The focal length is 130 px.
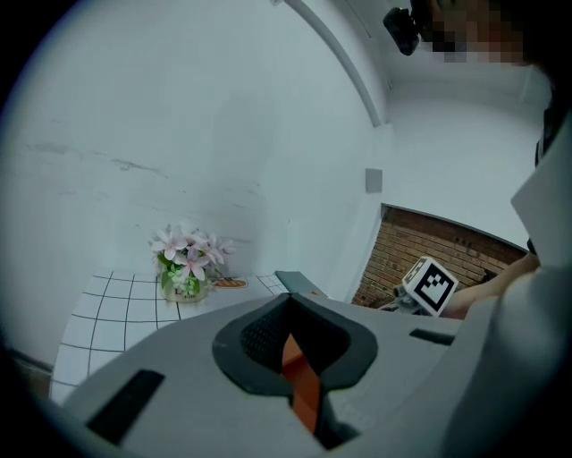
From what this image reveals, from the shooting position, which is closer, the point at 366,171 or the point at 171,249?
the point at 171,249

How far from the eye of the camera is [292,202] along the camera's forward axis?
583 mm

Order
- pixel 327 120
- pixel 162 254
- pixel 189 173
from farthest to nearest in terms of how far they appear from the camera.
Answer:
pixel 327 120 → pixel 189 173 → pixel 162 254

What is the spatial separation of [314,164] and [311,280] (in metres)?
0.719

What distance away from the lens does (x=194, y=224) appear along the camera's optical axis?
1.148 feet

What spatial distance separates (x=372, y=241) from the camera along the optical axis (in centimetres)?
116.2

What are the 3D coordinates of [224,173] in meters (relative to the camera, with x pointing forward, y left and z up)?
(0.370, 0.186, 0.163)

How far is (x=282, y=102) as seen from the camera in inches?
15.85

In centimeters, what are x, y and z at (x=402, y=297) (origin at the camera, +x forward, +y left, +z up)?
(18.4, -20.9, -12.5)

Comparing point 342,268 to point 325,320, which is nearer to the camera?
point 325,320

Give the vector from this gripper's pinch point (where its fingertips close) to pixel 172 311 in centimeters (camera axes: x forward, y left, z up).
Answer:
(11.5, 27.1, -13.9)

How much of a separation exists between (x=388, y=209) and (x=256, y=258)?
133.0 centimetres

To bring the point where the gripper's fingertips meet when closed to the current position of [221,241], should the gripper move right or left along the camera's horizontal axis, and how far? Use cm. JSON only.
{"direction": "left", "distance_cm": 17.9}

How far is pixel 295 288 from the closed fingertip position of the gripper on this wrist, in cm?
45.9

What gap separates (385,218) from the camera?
1163mm

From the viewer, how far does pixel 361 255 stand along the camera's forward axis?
1.097 m

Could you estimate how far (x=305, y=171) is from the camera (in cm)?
57.9

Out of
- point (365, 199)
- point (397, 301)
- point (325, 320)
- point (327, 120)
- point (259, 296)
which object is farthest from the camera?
point (365, 199)

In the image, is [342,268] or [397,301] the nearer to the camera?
[397,301]

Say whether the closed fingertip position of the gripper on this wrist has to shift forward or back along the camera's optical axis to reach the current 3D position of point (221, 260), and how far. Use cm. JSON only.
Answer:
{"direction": "forward", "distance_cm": 18.8}

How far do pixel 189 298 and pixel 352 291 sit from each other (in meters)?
1.377

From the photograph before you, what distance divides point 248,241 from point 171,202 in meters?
0.279

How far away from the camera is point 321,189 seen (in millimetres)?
689

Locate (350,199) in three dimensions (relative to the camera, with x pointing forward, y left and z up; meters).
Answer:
(0.954, -0.482, 0.220)

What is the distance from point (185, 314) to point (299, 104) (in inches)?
31.71

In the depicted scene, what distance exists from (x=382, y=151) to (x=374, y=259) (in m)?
1.010

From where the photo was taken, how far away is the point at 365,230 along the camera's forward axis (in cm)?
110.8
